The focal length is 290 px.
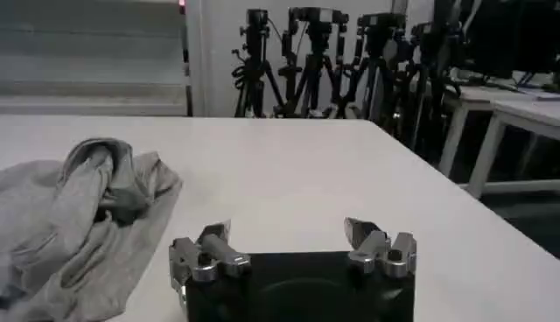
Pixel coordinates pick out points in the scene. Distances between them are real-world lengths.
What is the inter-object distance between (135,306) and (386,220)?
268 mm

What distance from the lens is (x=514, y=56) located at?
1.223 m

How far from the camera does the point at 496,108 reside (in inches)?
42.32

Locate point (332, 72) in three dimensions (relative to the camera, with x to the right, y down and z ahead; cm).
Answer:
(21.7, -42.1, 129.2)

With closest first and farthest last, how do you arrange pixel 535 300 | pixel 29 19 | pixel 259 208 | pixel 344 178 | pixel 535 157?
pixel 535 300 → pixel 259 208 → pixel 344 178 → pixel 29 19 → pixel 535 157

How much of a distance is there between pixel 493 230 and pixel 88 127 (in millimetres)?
713

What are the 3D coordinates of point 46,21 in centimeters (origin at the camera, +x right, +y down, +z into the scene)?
(-97.4, -59.6, 118.1)

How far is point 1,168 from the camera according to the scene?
0.415 m

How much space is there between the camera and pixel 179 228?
310 millimetres

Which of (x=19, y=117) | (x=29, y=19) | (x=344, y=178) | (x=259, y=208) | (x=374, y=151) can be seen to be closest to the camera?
(x=259, y=208)

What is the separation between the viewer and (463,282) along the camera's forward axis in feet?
0.850

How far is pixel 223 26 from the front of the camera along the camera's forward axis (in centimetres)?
143.7

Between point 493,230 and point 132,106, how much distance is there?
3.466ft

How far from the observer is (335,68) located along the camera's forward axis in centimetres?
131.8

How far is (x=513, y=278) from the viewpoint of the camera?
0.267 meters

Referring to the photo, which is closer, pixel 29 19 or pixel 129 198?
pixel 129 198

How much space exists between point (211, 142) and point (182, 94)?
2.443 feet

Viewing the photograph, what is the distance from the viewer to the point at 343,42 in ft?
4.351

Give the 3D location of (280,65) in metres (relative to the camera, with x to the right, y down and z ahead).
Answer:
(-0.016, -0.541, 1.548)

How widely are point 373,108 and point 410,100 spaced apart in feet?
0.585

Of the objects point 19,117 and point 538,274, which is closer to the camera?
point 538,274

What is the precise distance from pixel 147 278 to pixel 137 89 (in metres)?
1.179

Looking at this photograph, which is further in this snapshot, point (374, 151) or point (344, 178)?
point (374, 151)
